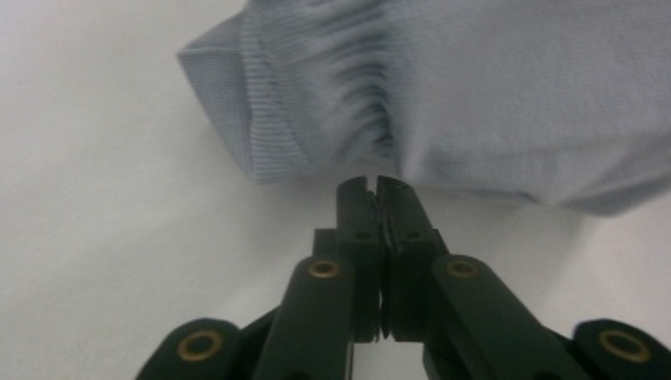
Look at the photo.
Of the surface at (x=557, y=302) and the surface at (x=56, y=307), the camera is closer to the surface at (x=56, y=307).
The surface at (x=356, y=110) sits 9.1 centimetres from the camera.
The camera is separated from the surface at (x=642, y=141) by 9.0 centimetres.
